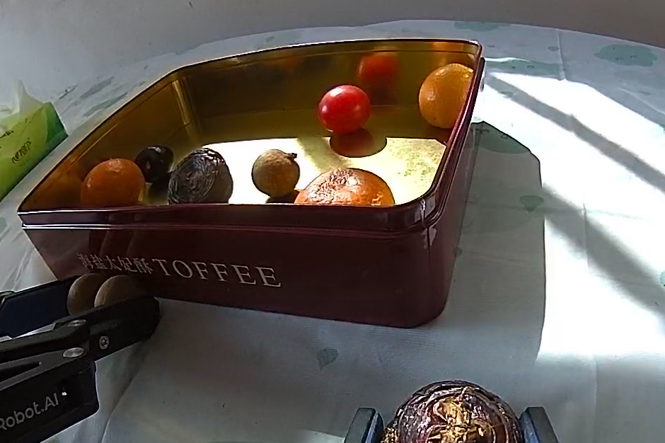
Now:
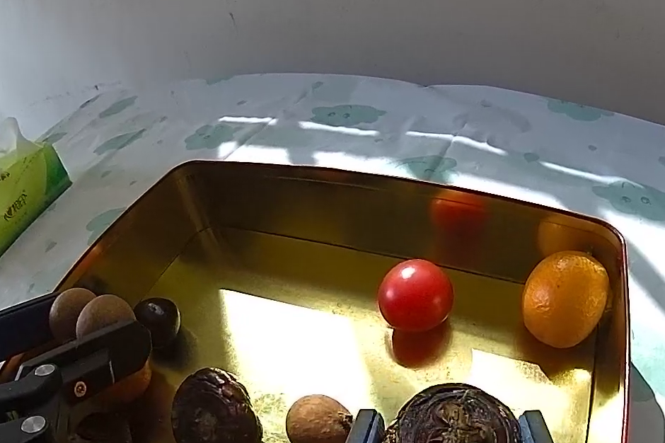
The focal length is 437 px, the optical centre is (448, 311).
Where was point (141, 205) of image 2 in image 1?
[145, 96]
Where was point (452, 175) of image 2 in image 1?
hidden
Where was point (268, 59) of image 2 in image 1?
[225, 36]
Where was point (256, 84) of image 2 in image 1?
[218, 47]
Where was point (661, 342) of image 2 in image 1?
[536, 129]
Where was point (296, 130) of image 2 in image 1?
hidden
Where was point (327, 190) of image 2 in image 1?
[281, 65]
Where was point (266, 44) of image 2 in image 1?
[222, 23]
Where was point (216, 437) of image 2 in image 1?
[202, 187]
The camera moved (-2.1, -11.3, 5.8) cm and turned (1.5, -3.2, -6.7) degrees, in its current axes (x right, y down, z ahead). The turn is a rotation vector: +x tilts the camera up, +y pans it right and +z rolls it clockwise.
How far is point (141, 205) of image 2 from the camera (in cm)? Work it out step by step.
Same point in image 1: (145, 96)
Lens distortion: too large to triangulate
Depth ≈ 18.2 cm
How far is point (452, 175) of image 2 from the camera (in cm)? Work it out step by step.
Same point in image 1: hidden, so can't triangulate
Depth ≈ 27.3 cm
